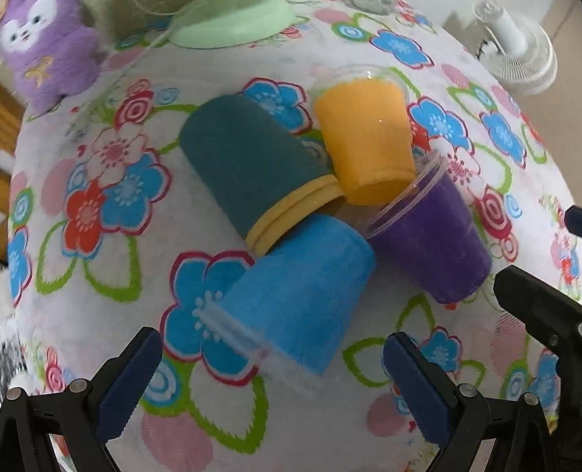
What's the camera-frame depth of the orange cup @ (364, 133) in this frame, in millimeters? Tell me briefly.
The orange cup @ (364, 133) is at a depth of 148 mm.

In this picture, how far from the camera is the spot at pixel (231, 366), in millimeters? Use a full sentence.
In this image, the depth of the spot at pixel (231, 366) is roughly 159 mm.

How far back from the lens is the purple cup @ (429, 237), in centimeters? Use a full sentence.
The estimated depth of the purple cup @ (429, 237) from the camera is 12.6 cm.

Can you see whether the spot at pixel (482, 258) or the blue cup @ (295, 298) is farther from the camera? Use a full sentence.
Of the spot at pixel (482, 258) and the blue cup @ (295, 298), the one sitting further away is the spot at pixel (482, 258).

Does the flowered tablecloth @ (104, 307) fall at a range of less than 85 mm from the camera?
No

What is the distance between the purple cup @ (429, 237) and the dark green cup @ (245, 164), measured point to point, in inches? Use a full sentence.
A straight line from the purple cup @ (429, 237) to the dark green cup @ (245, 164) would be 4.2 in long.

